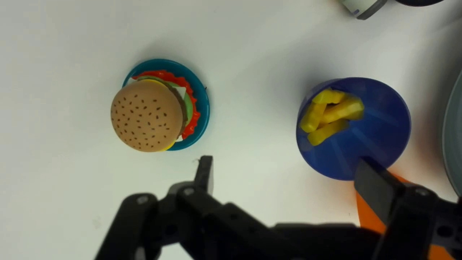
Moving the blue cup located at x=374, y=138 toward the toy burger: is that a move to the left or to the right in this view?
left

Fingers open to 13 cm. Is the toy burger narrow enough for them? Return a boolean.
true

